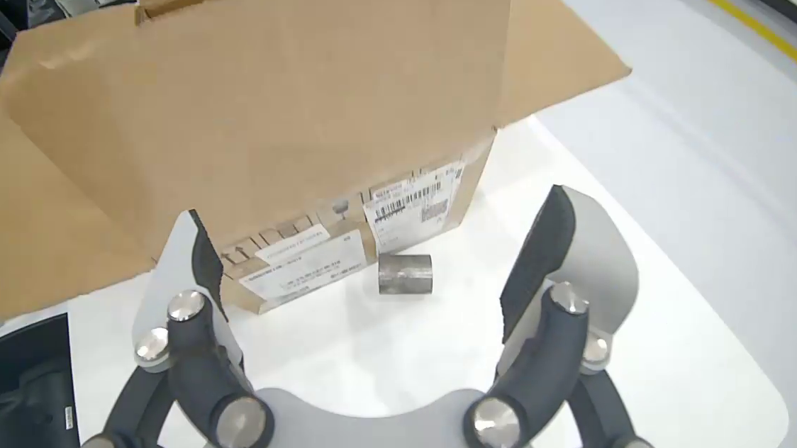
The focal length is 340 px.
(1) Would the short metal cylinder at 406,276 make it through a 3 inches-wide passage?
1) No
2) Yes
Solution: 2)
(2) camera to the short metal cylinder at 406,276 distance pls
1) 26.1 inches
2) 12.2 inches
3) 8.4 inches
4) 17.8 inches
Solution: 2)
